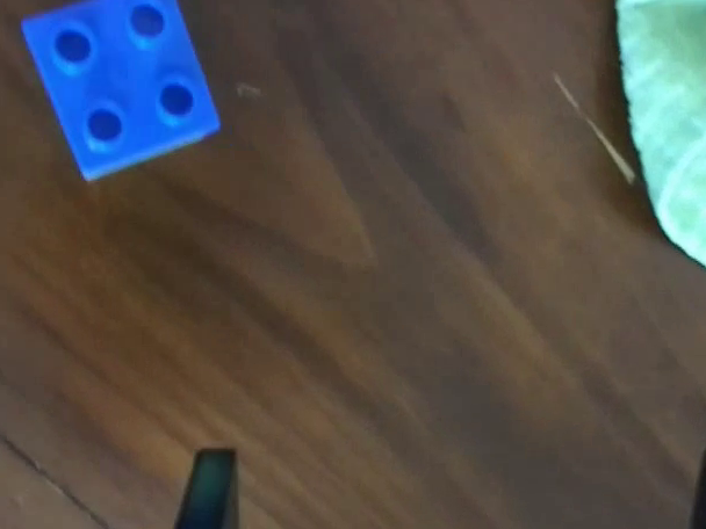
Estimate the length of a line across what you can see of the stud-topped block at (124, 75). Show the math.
True size ≈ 3.2 cm
Edges: (51, 103), (195, 49)
Apparent size = √((195 − 51)² + (103 − 49)²) = 154 px
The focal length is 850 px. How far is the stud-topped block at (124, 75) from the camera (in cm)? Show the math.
Distance = focal length × true size ÷ apparent size = 850 × 3.2 ÷ 154 = 17.7 cm
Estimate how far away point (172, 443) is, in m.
0.240
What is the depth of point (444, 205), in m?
0.243
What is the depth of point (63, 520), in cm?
23.8
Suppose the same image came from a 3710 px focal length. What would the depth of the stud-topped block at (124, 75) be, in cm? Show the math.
Distance = focal length × true size ÷ apparent size = 3710 × 3.2 ÷ 154 = 77.1 cm
